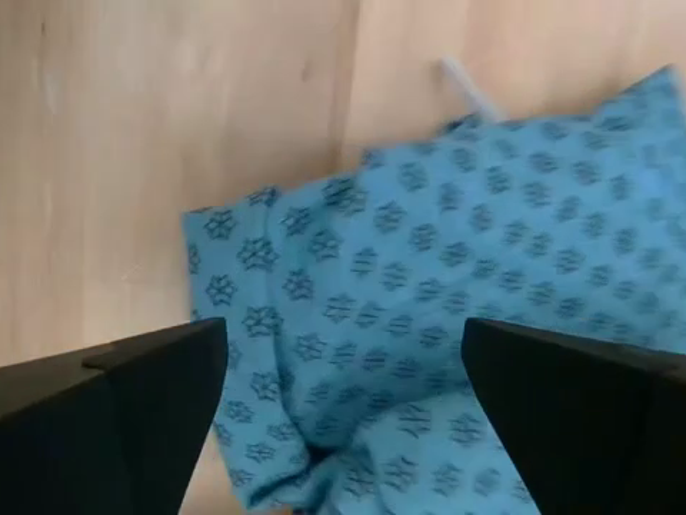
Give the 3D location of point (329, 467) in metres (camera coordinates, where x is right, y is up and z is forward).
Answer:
(-0.004, -0.063, 0.138)

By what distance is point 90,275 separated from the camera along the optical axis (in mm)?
155

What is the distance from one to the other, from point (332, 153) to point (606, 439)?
0.440 ft

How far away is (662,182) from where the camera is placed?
0.177m

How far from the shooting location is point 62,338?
156 millimetres

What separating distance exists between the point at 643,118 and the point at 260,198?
0.495 ft

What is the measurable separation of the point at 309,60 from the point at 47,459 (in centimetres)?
15.2

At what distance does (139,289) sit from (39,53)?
0.270 feet

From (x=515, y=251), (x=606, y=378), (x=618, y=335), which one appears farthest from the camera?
(x=618, y=335)

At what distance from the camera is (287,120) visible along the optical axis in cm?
16.8

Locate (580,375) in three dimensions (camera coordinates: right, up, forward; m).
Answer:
(0.035, -0.018, 0.071)

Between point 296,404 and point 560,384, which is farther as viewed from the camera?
point 296,404

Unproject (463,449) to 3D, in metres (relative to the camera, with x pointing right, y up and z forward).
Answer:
(0.033, -0.053, 0.130)

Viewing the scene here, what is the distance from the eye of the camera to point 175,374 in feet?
0.244

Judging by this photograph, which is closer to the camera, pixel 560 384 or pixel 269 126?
pixel 560 384

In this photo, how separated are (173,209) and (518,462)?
0.428 ft

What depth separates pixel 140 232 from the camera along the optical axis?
0.519ft

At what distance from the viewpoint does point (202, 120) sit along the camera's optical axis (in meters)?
0.158

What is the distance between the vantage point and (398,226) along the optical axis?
138mm

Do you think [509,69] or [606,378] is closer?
[606,378]

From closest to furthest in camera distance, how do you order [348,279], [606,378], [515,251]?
[606,378] → [348,279] → [515,251]

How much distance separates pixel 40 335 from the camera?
0.504 ft

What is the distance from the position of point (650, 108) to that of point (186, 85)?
17.6 cm
